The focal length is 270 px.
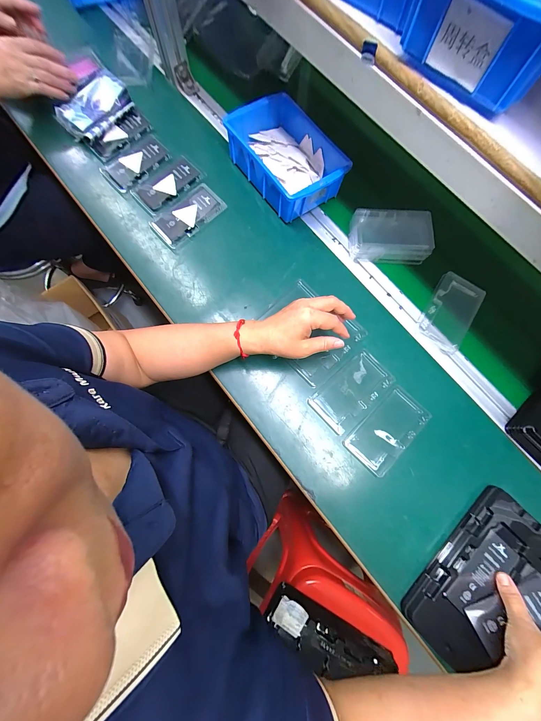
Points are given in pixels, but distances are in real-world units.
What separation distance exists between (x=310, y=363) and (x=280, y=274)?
6.40 inches

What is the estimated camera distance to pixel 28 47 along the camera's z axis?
489 mm

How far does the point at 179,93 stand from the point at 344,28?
42.9 cm

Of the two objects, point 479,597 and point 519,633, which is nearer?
point 519,633

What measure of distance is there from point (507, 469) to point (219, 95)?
35.50 inches

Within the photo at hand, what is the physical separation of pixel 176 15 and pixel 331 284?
56.8 centimetres

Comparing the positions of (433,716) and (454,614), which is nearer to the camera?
(433,716)

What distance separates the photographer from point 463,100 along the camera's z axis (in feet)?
0.837

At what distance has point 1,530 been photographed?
0.368 feet

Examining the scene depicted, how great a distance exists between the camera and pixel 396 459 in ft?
1.319

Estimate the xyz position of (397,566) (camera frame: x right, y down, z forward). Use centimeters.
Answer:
(17.7, 28.6, 36.7)

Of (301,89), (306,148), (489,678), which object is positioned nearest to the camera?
(489,678)

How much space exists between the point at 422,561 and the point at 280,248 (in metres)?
0.532

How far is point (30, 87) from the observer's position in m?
0.500

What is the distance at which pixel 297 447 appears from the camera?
40.8cm

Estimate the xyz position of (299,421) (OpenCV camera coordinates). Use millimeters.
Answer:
(46, 97, 417)

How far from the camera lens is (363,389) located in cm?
42.2

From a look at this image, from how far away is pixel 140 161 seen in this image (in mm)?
516

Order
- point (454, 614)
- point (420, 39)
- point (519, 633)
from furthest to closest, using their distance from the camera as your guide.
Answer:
point (454, 614) > point (519, 633) > point (420, 39)

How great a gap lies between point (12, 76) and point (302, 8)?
540 millimetres

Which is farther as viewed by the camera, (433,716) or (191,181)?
(191,181)

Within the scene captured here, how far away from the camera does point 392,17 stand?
0.876 ft

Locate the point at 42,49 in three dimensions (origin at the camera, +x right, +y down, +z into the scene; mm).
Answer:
(-418, -569, 500)
